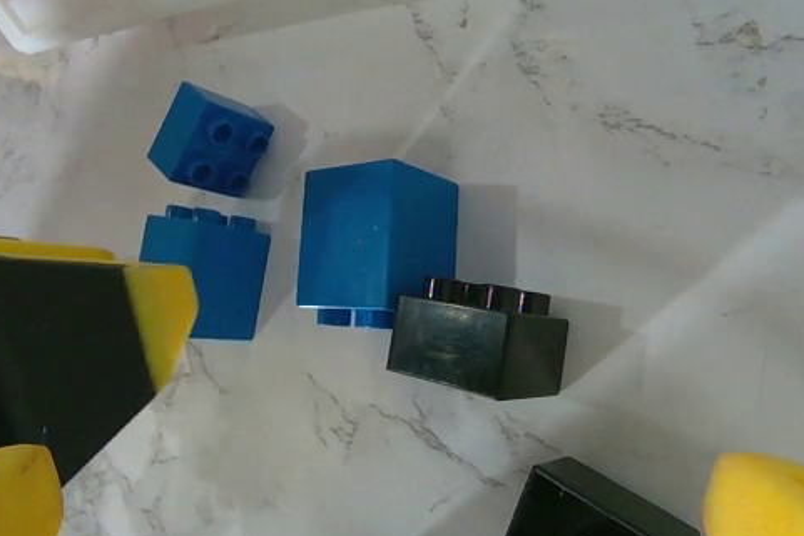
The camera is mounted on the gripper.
<question>Can you tell me if the blue block near x=209, y=146 is narrow enough for a gripper that opens to 6 cm? Reply YES or NO.</question>
<answer>YES.</answer>
<question>Moving the blue block near x=209, y=146 toward the blue lego near x=224, y=251: up or down, as seen in the picture?</question>
<answer>Down.</answer>
